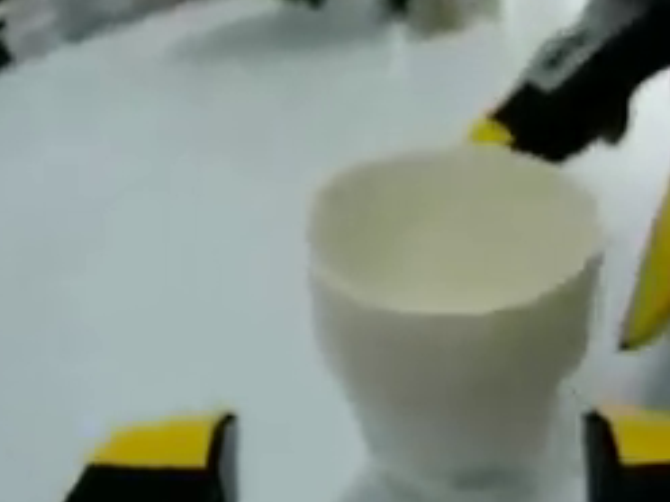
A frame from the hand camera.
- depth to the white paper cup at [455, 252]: 13 cm
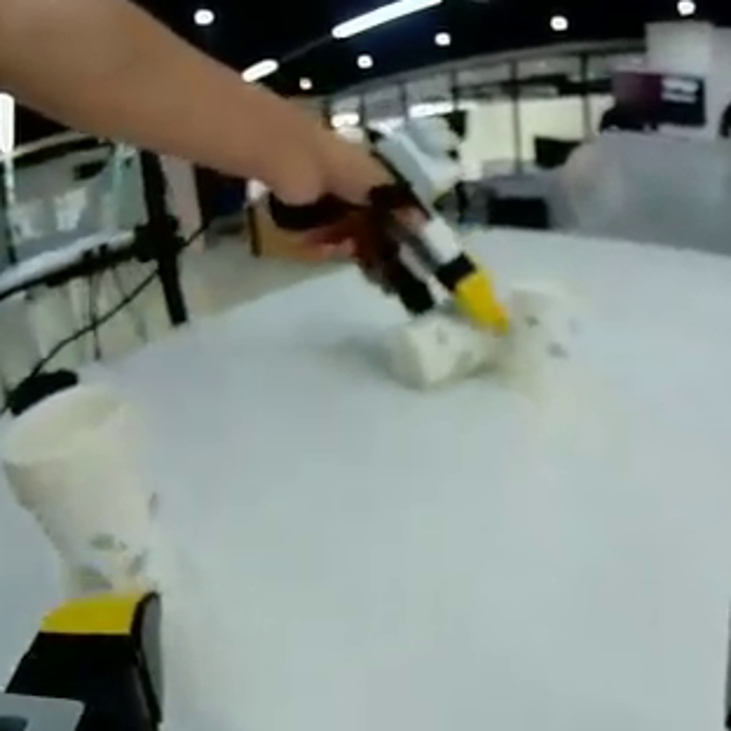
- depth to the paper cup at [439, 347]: 39 cm
